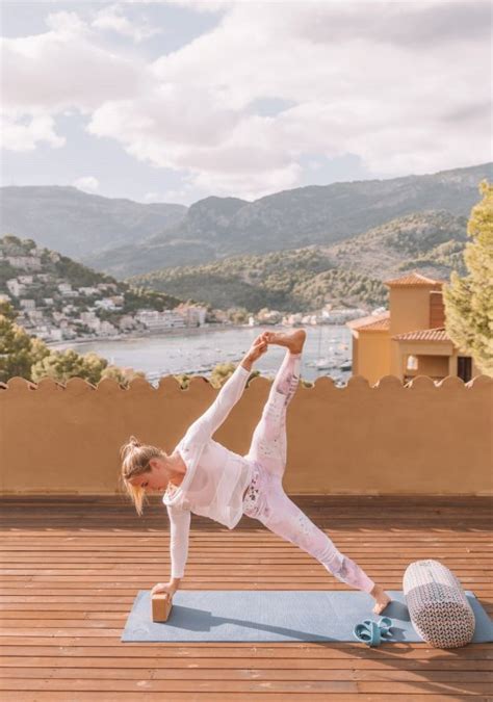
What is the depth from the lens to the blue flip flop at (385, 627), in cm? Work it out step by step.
Edge pixels: (383, 616), (388, 638)
Actual span parallel to the image plane ~ 10.6 cm
Span in the image = sqrt((388 - 383)**2 + (638 - 616)**2) = 23 px
Focal length ~ 650 px
Depth = focal length * actual span / span in the image = 650 * 10.6 / 23 = 299.6 cm
